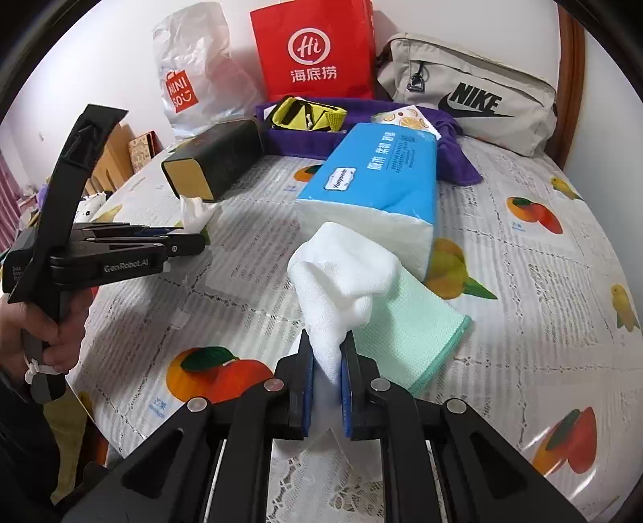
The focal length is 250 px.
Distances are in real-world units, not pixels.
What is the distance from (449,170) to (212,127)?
31.2cm

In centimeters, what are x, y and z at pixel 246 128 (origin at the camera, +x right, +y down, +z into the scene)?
(-10.2, -18.4, 26.5)

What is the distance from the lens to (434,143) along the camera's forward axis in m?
0.190

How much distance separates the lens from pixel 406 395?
0.225 feet

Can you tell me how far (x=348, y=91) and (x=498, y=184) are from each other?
34.0 cm

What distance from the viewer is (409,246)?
0.145 meters

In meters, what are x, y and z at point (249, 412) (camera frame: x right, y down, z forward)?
(-0.022, 0.040, 0.061)

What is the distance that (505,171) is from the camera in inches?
10.44

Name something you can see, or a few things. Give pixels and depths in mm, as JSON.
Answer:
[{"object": "white cloth", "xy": [342, 278], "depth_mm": 131}, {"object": "mint-green cloth", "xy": [410, 326], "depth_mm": 126}]

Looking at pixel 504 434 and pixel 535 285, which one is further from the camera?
pixel 535 285

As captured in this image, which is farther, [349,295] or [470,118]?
[470,118]

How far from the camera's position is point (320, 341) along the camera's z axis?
10.5cm

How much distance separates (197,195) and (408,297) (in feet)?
0.862

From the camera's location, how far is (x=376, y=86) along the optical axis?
39.1 cm

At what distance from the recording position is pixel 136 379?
0.133 meters

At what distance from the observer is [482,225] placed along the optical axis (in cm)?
19.8

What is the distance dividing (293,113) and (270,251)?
0.879ft

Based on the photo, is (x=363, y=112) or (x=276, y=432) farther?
(x=363, y=112)
